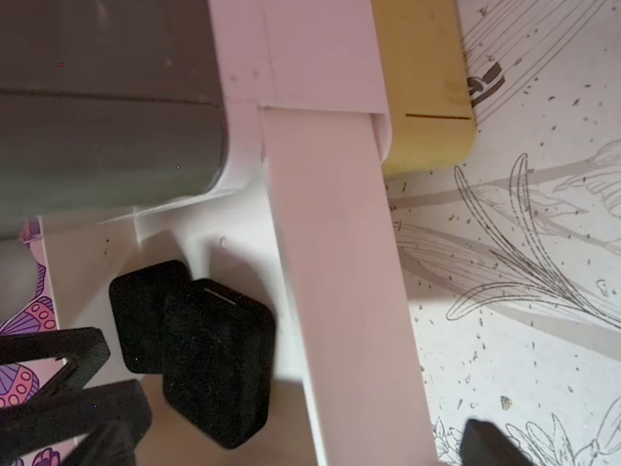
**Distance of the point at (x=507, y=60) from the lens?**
19.5 cm

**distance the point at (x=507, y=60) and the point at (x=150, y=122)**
16.8 cm

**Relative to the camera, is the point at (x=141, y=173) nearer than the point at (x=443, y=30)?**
yes

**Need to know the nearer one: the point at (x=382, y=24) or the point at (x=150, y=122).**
the point at (x=150, y=122)

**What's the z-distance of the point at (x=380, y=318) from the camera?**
14.5 cm

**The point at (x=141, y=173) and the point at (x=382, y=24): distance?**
10.7 cm

